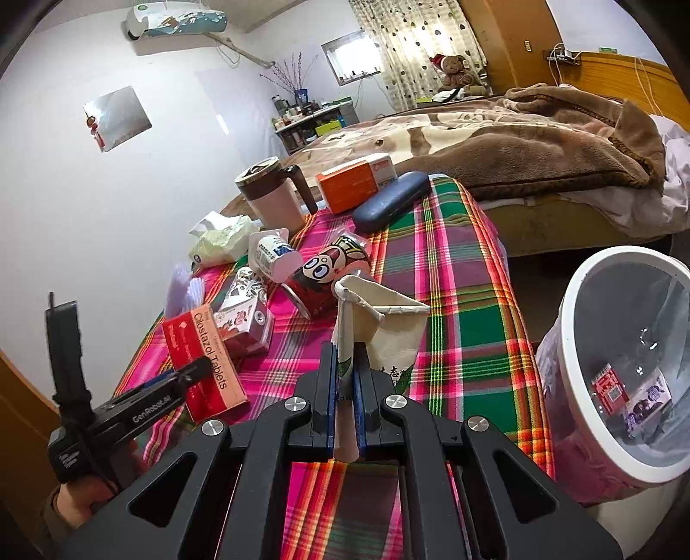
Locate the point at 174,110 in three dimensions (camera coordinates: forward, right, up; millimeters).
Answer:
(1256, -1119, 1193)

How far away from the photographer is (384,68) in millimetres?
1890

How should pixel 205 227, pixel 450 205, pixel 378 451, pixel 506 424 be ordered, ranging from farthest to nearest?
1. pixel 205 227
2. pixel 450 205
3. pixel 506 424
4. pixel 378 451

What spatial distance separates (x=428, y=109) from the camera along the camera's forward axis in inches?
55.69

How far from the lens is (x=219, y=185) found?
167.6 centimetres

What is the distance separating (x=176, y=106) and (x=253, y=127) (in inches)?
32.71

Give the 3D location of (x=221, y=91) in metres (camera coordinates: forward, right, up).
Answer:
(1.617, -0.974, 1.623)

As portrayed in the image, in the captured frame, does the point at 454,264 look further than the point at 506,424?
Yes

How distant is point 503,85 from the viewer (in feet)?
4.624

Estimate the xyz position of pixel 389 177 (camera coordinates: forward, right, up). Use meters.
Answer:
(0.416, 0.086, 0.183)

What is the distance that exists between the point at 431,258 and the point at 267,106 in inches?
106.60

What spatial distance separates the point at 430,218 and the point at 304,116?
2.527 metres

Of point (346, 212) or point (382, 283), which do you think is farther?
point (346, 212)

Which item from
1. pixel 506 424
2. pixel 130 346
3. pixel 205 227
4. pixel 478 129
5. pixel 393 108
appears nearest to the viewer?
pixel 506 424

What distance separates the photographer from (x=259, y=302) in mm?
278

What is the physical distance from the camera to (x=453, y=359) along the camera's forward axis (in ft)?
0.600

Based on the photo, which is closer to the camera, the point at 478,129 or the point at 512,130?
the point at 512,130

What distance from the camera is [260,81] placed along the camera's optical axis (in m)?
2.043

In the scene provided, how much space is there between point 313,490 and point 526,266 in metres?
0.945

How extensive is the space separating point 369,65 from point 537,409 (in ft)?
9.592

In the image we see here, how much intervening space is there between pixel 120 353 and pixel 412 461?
1.500 metres

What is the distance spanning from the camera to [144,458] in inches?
7.81

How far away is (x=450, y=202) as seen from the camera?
13.33 inches
